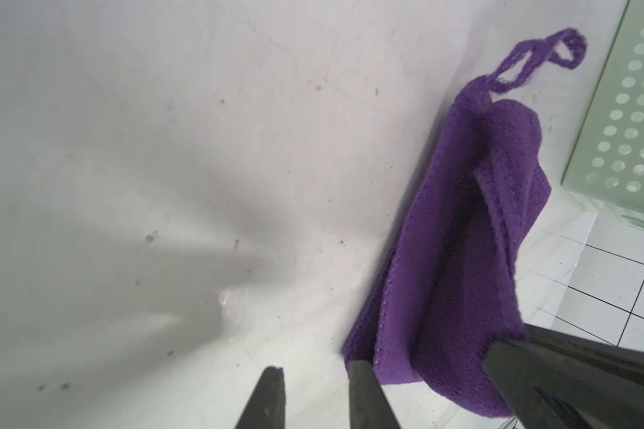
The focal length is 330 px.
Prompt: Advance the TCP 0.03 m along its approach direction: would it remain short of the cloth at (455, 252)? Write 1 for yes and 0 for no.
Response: 1

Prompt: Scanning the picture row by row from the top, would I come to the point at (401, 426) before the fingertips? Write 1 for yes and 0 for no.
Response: 0.

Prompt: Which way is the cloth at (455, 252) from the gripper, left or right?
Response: Right.

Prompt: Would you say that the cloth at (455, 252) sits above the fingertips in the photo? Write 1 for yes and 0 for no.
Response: 1.

